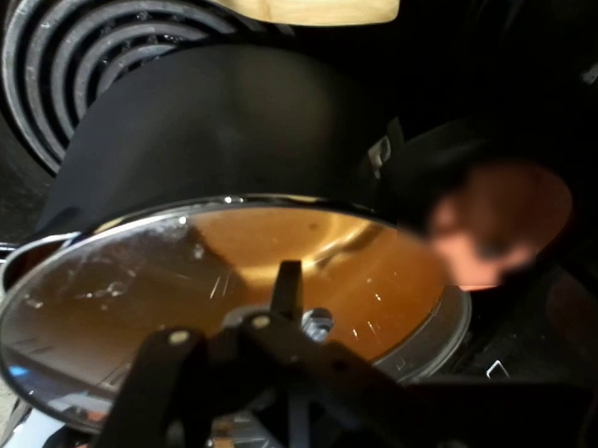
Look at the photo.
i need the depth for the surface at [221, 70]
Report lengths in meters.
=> 0.216 m
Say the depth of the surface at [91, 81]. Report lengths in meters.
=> 0.270 m
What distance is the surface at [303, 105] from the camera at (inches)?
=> 7.9 in
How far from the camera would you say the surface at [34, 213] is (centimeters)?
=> 34.9 cm
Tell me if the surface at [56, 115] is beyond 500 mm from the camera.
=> no
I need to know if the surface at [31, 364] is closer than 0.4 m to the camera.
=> yes
